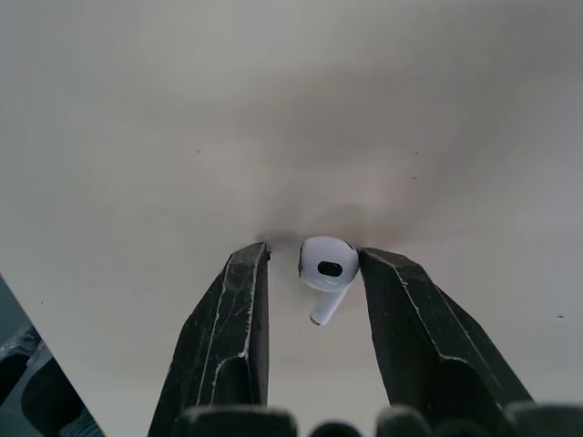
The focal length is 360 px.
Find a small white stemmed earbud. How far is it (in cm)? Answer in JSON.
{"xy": [329, 259], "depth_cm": 9.8}
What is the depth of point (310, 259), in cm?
9.9
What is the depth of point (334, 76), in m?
0.080
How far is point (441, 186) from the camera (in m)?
0.095
